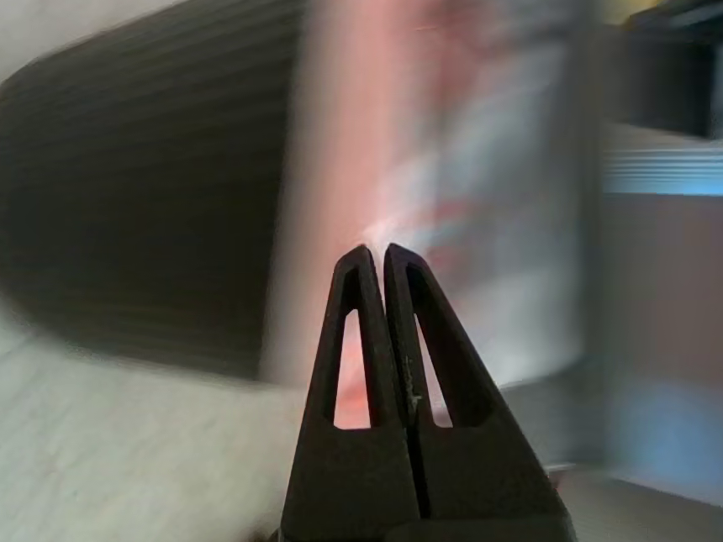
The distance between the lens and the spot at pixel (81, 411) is 36 centimetres.
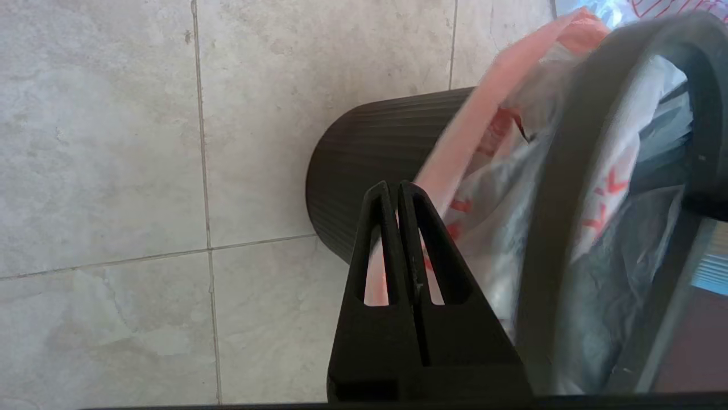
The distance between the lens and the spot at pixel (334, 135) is 38 centimetres.
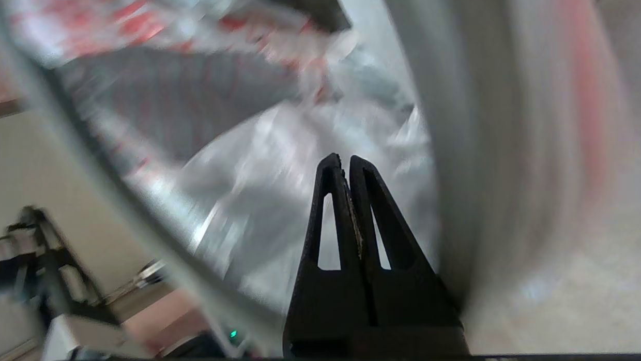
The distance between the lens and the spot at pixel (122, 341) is 44 centimetres.
